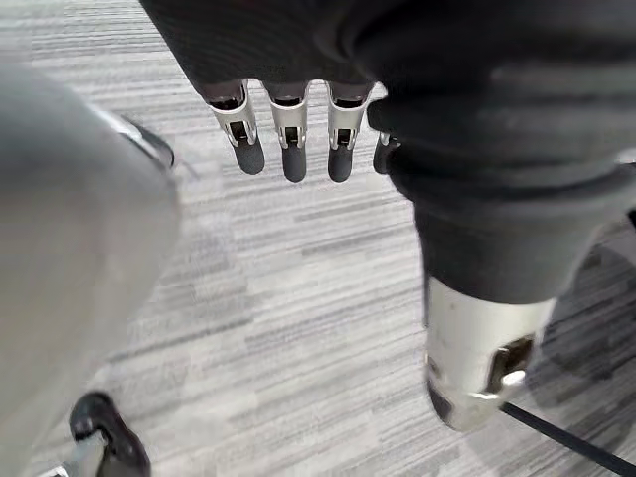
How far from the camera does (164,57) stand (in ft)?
1.677

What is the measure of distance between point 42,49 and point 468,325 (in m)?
0.707

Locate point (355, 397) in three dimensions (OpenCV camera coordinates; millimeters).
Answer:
(58, 302, 609)

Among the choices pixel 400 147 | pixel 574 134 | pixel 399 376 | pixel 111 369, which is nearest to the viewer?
pixel 574 134

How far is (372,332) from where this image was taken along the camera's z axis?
2.020 ft

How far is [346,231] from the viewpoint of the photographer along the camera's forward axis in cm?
60.4

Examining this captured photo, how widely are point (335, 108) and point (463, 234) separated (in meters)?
0.120

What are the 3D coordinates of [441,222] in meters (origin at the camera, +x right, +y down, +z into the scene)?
(0.024, -0.005, 0.062)

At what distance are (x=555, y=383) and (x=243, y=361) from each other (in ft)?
2.555

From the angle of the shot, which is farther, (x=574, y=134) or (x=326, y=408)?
(x=326, y=408)

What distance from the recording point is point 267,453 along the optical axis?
0.560 m

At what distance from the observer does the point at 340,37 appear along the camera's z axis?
2.62 inches

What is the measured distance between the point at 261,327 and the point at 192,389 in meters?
0.152

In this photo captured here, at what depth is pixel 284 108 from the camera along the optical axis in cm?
15.0

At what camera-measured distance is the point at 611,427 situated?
2.793 feet

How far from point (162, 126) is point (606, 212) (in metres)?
0.590

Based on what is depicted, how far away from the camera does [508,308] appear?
0.063 metres

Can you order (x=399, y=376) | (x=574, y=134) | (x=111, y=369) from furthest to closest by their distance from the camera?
(x=399, y=376)
(x=111, y=369)
(x=574, y=134)

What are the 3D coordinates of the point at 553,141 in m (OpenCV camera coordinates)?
(0.036, -0.017, 0.048)

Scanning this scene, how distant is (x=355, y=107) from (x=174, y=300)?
1.559ft

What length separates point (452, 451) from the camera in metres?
0.677

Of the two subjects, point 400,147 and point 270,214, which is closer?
point 400,147

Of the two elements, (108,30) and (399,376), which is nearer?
(108,30)
